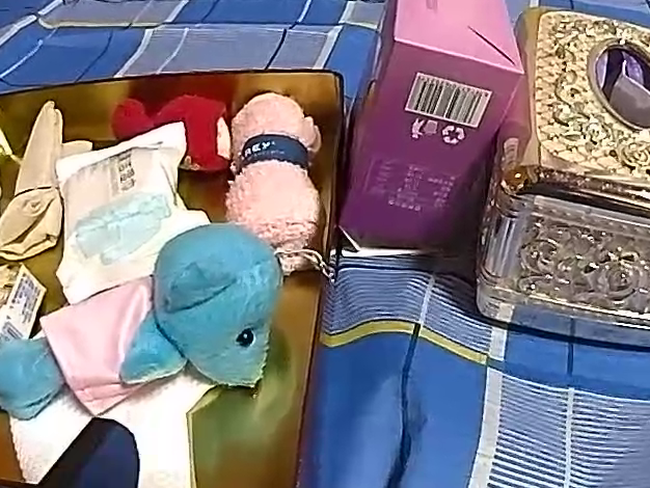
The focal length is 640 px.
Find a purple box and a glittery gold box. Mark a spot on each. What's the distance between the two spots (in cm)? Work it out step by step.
Purple box: pixel (450, 68), depth ~ 26.3 cm
Glittery gold box: pixel (617, 222), depth ~ 25.1 cm
Gap in the image plane ~ 9.4 cm
Depth gap = 26.3 - 25.1 = 1.2 cm
Straight-line distance = sqrt(gap in the image plane**2 + depth gap**2) = sqrt(9.4**2 + 1.2**2) = 9.5 cm
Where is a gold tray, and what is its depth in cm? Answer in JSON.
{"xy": [248, 433], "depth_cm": 27.6}
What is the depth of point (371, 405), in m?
0.272
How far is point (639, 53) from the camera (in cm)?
32.0
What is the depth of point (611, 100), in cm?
28.4
